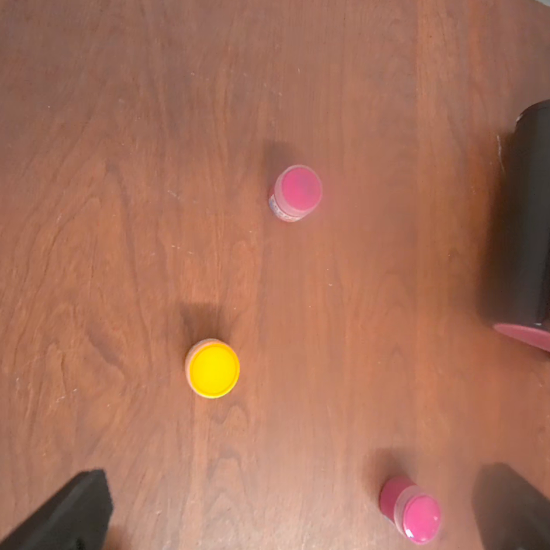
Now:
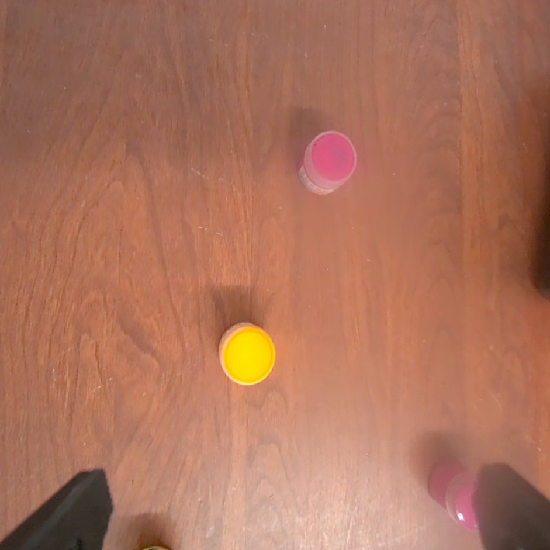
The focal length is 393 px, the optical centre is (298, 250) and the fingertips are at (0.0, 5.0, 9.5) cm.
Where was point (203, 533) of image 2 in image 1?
[159, 547]
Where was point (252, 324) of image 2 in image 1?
[218, 340]
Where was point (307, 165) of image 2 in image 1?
[277, 194]
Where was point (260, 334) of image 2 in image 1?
[226, 350]
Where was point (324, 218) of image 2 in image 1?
[291, 244]
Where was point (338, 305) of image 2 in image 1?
[300, 325]
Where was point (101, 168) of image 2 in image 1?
[80, 184]
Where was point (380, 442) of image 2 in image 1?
[335, 458]
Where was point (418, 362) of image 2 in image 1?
[373, 382]
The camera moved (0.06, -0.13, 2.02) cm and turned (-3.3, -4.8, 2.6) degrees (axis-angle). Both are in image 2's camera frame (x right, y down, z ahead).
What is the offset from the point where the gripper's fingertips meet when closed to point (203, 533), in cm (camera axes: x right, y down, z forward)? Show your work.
Match in image 1: (159, 547)
Lens distortion: small
With the camera's turn undone = (159, 547) rotated by (3.3, 4.8, -2.6) degrees = (212, 511)
Parallax in y = 511 − 533 = -22 px
Pixels from centre = 511 − 250 = 261 px
Depth = (focal length × move down − pixels from centre × move ahead) ÷ parallax = (393 × (-0.13) − 261 × 2.02) ÷ (-22) = (-51.09 − 527.22) ÷ (-22) = -578.31 ÷ (-22) = 26.3 cm
Right of the camera ≈ -6.4 cm
Down from the camera ≈ 17.7 cm
From the fingertips = (right, down, depth) − fingertips = (-6.4, 17.7, 26.3) − (0.0, 5.0, 9.5) = (-6.4, 12.7, 16.8) cm
Between the fingers? no
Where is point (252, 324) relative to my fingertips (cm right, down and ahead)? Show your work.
Match in image 1: (218, 340)
Lens distortion: small
With the camera's turn undone = (218, 340) rotated by (3.3, 4.8, -2.6) degrees = (256, 318)
Parallax in y = 318 − 324 = -6 px, too small to triangulate
Depth by eye ≈ 25.8 cm
Right of the camera ≈ -3.0 cm
Down from the camera ≈ 4.5 cm
From the fingertips = (right, down, depth) − fingertips = (-3.0, 4.5, 25.8) − (0.0, 5.0, 9.5) = (-3.0, -0.5, 16.3) cm
Between the fingers? no
